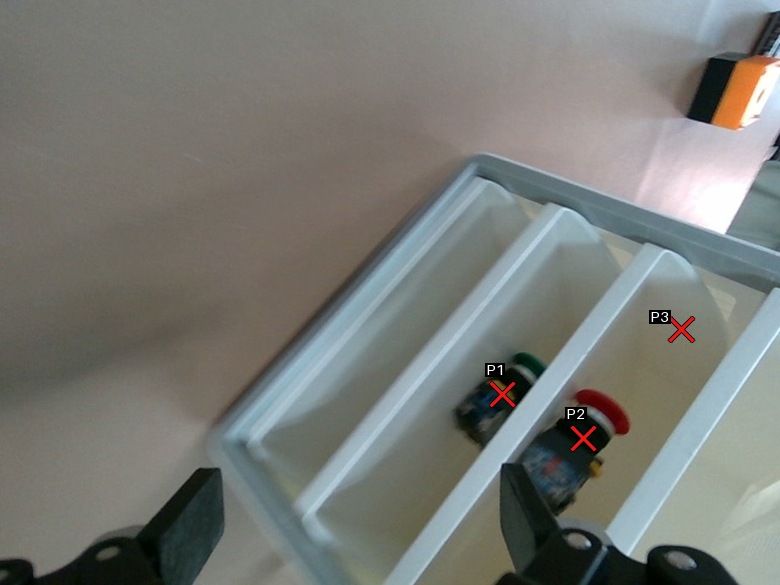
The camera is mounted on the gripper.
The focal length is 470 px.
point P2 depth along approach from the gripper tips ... 113 millimeters
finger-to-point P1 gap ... 156 millimeters
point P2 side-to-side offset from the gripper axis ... right 123 millimeters
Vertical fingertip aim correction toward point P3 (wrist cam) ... up
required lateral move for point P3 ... right
